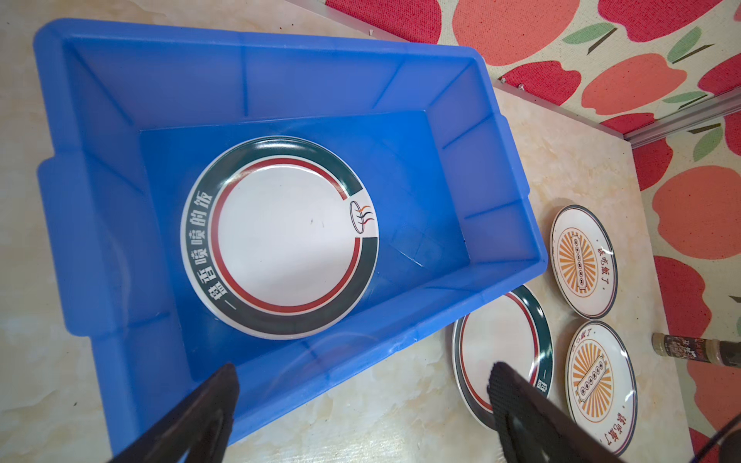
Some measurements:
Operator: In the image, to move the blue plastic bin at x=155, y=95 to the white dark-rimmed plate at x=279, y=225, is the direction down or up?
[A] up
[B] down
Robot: B
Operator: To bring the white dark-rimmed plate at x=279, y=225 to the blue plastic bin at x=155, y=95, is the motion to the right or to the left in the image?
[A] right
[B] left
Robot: B
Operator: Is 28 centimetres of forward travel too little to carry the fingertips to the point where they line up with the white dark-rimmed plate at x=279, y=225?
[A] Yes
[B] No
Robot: B
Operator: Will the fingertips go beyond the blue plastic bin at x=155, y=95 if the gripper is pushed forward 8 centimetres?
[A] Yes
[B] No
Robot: B
